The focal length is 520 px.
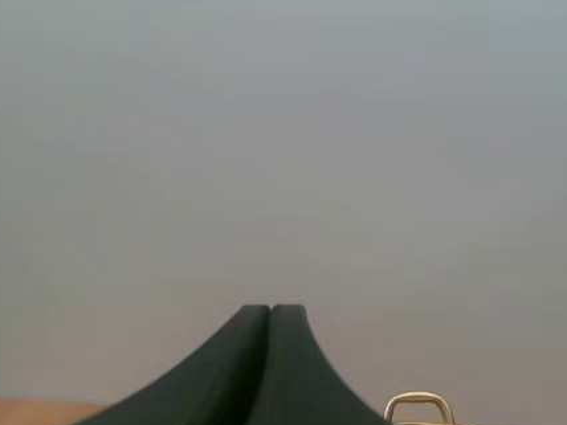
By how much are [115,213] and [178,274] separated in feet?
0.261

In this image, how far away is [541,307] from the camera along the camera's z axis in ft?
1.490

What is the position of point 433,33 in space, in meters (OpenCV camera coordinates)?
(0.123, -0.146, 0.407)

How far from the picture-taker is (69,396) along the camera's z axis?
542 millimetres

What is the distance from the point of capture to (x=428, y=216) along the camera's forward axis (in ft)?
1.467

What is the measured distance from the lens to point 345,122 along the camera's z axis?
1.431 ft

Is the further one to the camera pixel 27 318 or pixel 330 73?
pixel 27 318

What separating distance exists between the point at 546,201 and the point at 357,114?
18.2 cm

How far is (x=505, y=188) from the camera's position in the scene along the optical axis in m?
0.431

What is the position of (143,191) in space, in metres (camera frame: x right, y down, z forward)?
(-0.125, -0.019, 0.478)

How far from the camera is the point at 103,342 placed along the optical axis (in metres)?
0.522

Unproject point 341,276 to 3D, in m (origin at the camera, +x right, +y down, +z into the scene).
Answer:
(0.053, 0.058, 0.472)

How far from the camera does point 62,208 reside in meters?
0.493

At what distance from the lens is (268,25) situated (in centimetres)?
42.4

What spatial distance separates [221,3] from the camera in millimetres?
425

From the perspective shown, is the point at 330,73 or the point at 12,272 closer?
the point at 330,73

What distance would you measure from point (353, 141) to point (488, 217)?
0.137 meters

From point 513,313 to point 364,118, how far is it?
0.225 m

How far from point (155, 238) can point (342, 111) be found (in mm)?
207

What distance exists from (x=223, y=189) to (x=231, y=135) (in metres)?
0.049

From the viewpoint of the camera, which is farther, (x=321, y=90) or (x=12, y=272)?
(x=12, y=272)
